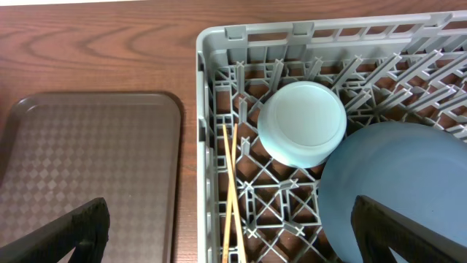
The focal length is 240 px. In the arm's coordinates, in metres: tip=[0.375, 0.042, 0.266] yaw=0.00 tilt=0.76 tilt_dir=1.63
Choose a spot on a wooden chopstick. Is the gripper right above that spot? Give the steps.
Wooden chopstick: at (232, 197)
Where the gripper would land: (240, 212)
Error right in the picture ≈ -0.011 m
Error up in the picture ≈ 0.021 m
Picture right, in the arm's axes = (cos(yaw), sin(yaw)) = (cos(0.00), sin(0.00)) = (1.000, 0.000)
Picture up, in the arm's axes = (-sin(yaw), cos(yaw)) = (0.000, 1.000)
Move = error right × picture right + error up × picture up = -0.011 × (1.000, 0.000) + 0.021 × (0.000, 1.000) = (-0.011, 0.021) m
Target = tip + move = (0.375, 0.042) + (-0.011, 0.021) = (0.364, 0.063) m
Length of the move = √((-0.011)² + 0.021²) = 0.024 m
Lined up (within 0.02 m)? 0.024 ≥ 0.02, so no
